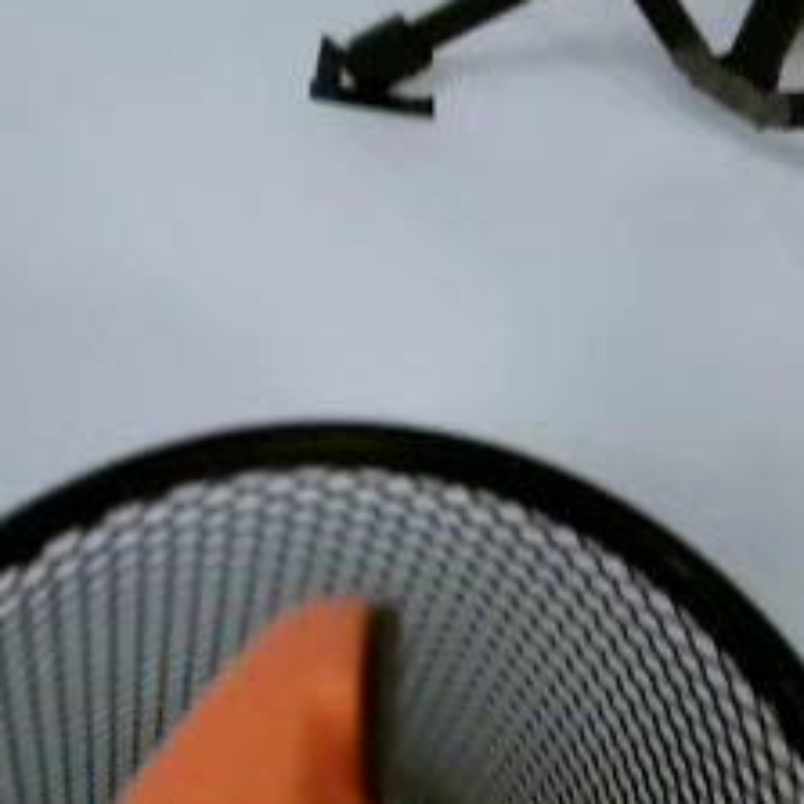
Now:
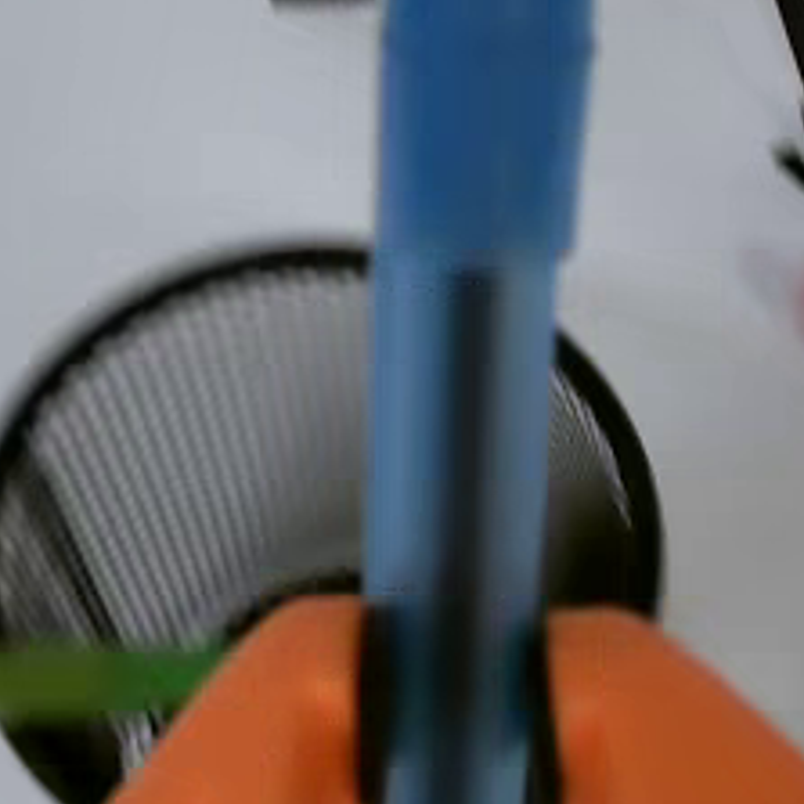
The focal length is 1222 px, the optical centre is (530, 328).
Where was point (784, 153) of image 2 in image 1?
out of view
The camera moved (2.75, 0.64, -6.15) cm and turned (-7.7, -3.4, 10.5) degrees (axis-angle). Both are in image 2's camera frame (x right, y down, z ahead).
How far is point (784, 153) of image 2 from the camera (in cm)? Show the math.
Match in image 1: out of view, so can't triangulate
Depth by eye ≈ 34.9 cm
